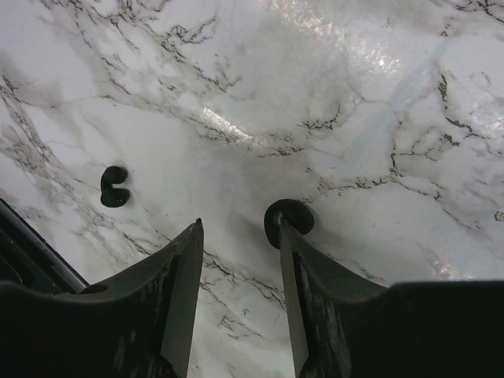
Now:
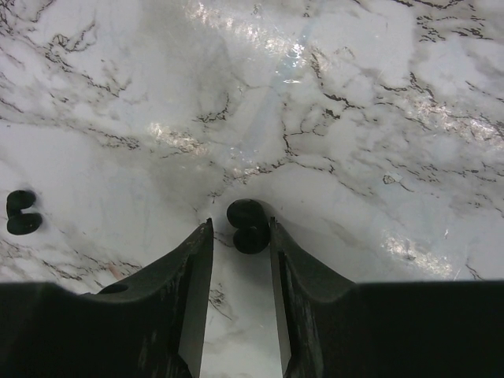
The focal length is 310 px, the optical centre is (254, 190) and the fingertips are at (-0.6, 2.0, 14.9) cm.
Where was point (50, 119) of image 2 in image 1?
[155, 104]
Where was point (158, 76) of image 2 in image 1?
[270, 77]
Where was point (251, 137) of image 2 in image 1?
[356, 150]
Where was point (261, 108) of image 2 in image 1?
[373, 123]
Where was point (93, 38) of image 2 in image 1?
[211, 32]
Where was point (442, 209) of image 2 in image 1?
out of view
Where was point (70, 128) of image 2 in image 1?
[172, 115]
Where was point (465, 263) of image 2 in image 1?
out of view
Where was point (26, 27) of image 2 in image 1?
[148, 16]
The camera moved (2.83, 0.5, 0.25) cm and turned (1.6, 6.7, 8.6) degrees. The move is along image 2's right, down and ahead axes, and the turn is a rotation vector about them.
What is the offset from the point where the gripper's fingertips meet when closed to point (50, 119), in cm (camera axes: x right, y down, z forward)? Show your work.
Same point in image 1: (155, 104)
Lens distortion: small
Corrected for the turn = (155, 104) rotated by (-1.6, -6.7, -8.6) degrees = (102, 128)
Disparity in x = 102 - 50 = 52 px
Pixels from centre = 102 - 254 = -152 px
Depth = (focal length * move right - pixels from centre * move ahead) / disparity = (310 * 2.83 - (-152) * 0.25) / 52 = (877.3 - (-38)) / 52 = 915.3 / 52 = 17.6 cm
Right of the camera = (x - centre x) * depth / focal length = (50 - 254) * 17.6 / 310 = -11.6 cm
Down from the camera = (y - centre y) * depth / focal length = (119 - 190) * 17.6 / 310 = -4.0 cm
From the fingertips = (right, down, depth) - fingertips = (-11.6, -4.0, 17.6) - (-0.6, 2.0, 14.9) = (-11.0, -6.0, 2.7) cm
Is that point where the fingertips would close? no
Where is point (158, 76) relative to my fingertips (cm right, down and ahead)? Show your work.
Same point in image 1: (270, 77)
Lens distortion: small
Corrected for the turn = (270, 77) rotated by (-1.6, -6.7, -8.6) degrees = (218, 88)
Disparity in x = 218 - 158 = 60 px
Pixels from centre = 218 - 254 = -36 px
Depth = (focal length * move right - pixels from centre * move ahead) / disparity = (310 * 2.83 - (-36) * 0.25) / 60 = (877.3 - (-9)) / 60 = 886.3 / 60 = 14.8 cm
Right of the camera = (x - centre x) * depth / focal length = (158 - 254) * 14.8 / 310 = -4.6 cm
Down from the camera = (y - centre y) * depth / focal length = (76 - 190) * 14.8 / 310 = -5.4 cm
From the fingertips = (right, down, depth) - fingertips = (-4.6, -5.4, 14.8) - (-0.6, 2.0, 14.9) = (-4.0, -7.4, -0.1) cm
Is that point where the fingertips would close? no
